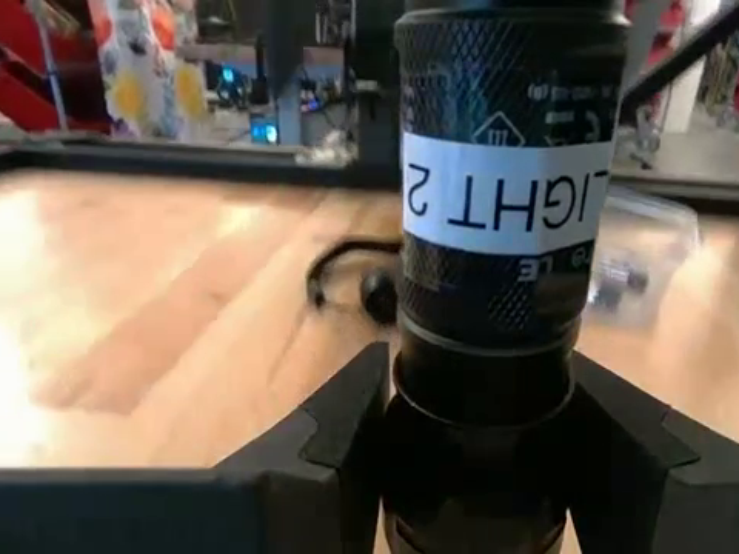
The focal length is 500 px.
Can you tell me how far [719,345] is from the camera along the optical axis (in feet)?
0.79

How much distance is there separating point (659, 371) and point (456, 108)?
214 millimetres

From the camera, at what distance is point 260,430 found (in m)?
0.19

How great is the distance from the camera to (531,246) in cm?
6.3

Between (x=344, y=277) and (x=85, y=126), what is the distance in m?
2.40

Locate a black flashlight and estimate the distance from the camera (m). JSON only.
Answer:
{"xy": [499, 231], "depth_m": 0.063}

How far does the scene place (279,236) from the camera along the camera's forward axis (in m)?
0.37

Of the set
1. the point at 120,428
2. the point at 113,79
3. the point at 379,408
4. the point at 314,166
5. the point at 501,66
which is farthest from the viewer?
the point at 113,79

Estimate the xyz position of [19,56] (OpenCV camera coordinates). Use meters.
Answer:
(-1.401, -0.889, 2.143)

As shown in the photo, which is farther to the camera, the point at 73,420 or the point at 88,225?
the point at 88,225

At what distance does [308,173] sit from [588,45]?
1.451 ft

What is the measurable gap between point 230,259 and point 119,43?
2.31 meters

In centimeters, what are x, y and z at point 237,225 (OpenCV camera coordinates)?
(-9.9, -3.9, 39.2)

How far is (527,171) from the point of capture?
0.196 feet

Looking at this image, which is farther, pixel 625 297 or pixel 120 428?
pixel 625 297

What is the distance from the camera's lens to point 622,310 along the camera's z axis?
0.884ft

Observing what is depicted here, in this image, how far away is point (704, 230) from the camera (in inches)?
15.52

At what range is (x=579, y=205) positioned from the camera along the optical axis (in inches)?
2.47
